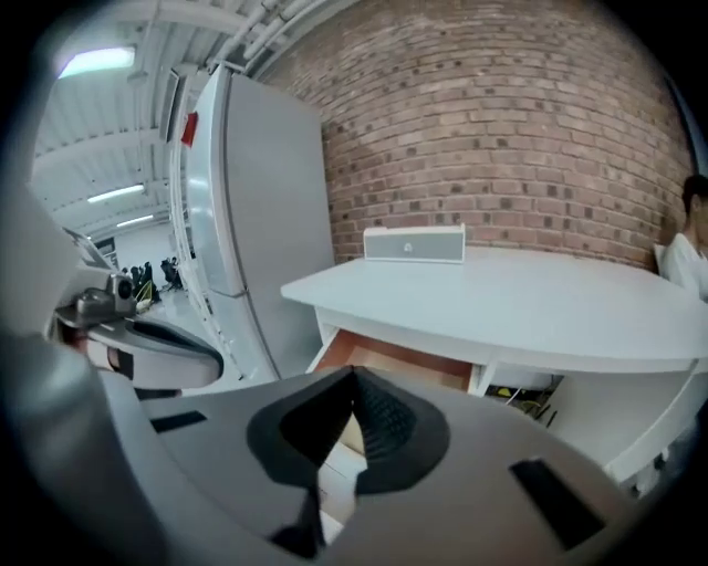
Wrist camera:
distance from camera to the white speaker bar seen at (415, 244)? That's 14.3 in.
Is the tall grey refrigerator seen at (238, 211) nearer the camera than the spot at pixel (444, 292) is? No.
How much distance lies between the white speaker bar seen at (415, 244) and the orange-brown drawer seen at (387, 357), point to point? roughly 11.0 in
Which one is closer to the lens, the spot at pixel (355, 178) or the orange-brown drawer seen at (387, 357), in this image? The orange-brown drawer seen at (387, 357) is in front.
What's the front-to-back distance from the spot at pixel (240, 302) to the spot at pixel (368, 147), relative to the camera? Depth difference is 6.9 in.
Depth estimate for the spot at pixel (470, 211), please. About 21.3 in.
